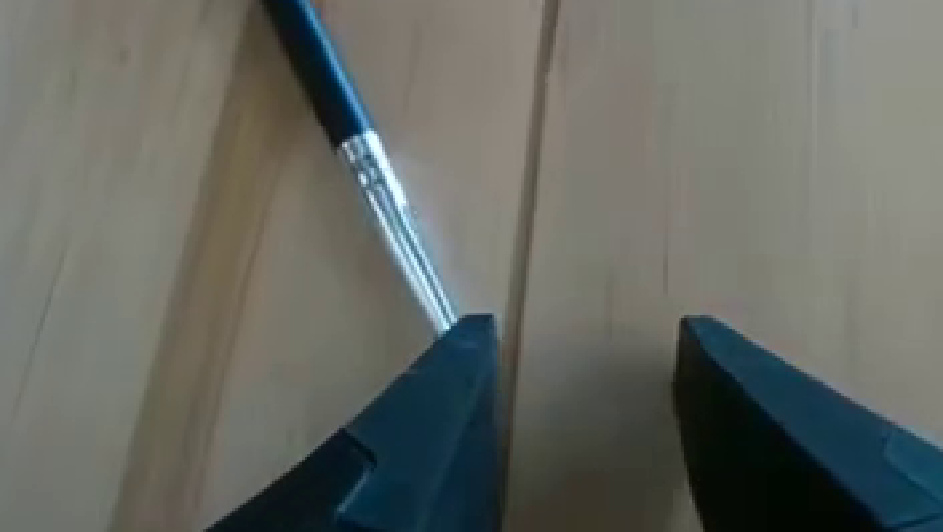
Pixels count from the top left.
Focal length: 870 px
> how much to move the arm left or right and up or down so it lines up with the slim dark-handled makeup brush near (305, 44)
Give it in millimeters.
left: 39 mm / up: 37 mm
> In the direction the gripper is pointing, how far off is the slim dark-handled makeup brush near (305, 44) (millimeters)?
approximately 20 mm
